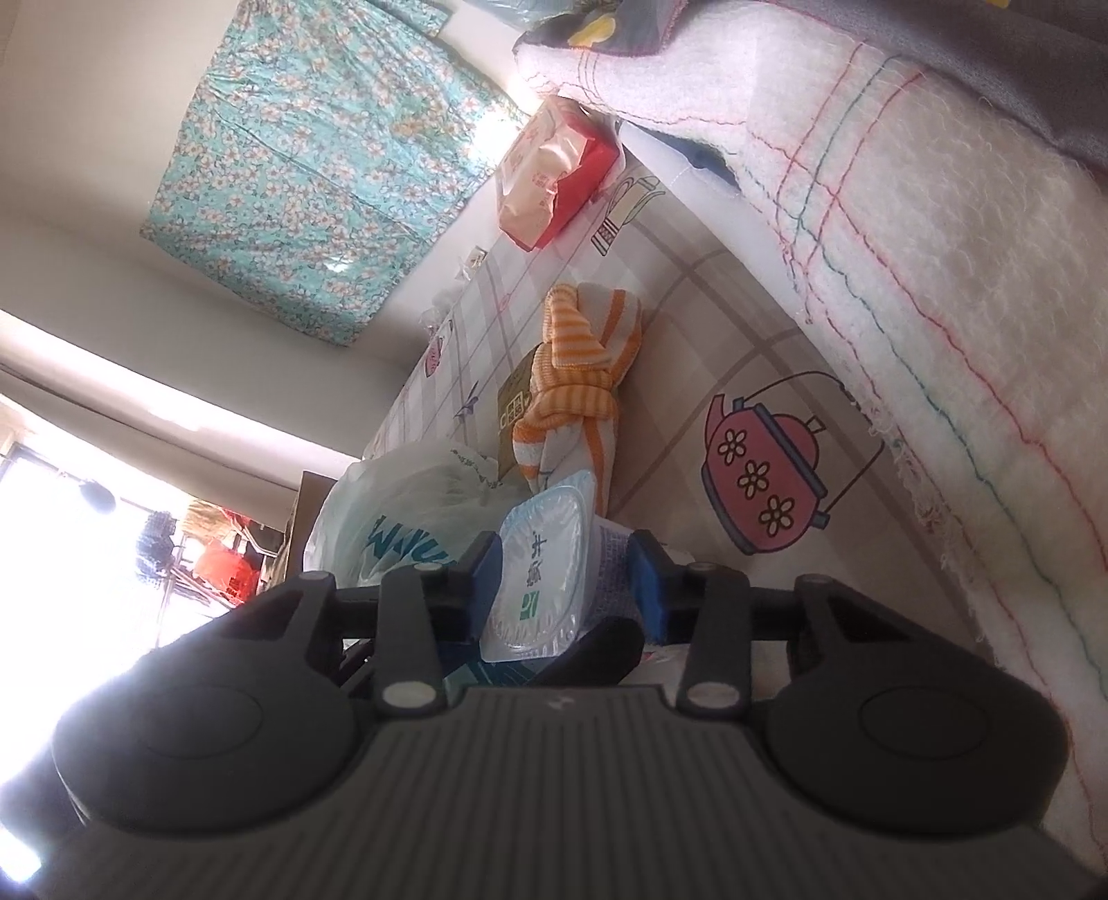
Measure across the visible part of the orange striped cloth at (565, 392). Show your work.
True span ≈ 4.2 cm
Edge pixels: (530, 385), (616, 403)
Span in the image = sqrt((616 - 530)^2 + (403 - 385)^2) = 88 px
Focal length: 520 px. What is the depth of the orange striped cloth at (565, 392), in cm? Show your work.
Depth = focal length * true span / span in the image = 520 * 4.2 / 88 = 24.8 cm
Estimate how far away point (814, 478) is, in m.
0.16
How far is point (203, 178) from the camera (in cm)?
149.0
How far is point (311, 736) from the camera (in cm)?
4.6
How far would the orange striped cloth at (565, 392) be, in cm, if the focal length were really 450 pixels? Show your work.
Depth = focal length * true span / span in the image = 450 * 4.2 / 88 = 21.5 cm
